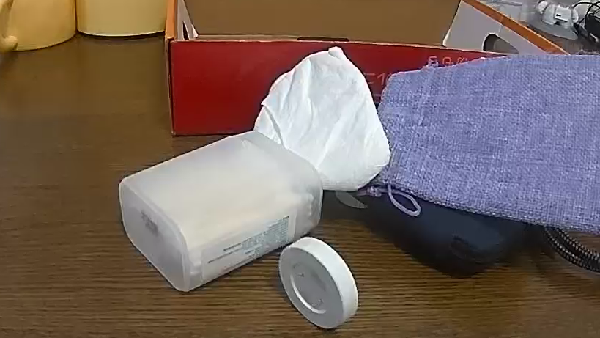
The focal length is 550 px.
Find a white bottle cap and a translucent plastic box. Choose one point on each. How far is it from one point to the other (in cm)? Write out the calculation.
White bottle cap: pixel (318, 282), depth: about 22.8 cm
Translucent plastic box: pixel (204, 212), depth: about 24.9 cm
Gap across the image: about 5.9 cm
Depth gap = 24.9 - 22.8 = 2.1 cm
Distance = sqrt(gap across the image^2 + depth gap^2) = sqrt(5.9^2 + 2.1^2) = 6.3 cm
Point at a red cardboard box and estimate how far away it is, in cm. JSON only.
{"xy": [249, 17], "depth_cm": 55.4}
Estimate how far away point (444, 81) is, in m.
0.29
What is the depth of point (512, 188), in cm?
25.8
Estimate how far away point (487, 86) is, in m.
0.28
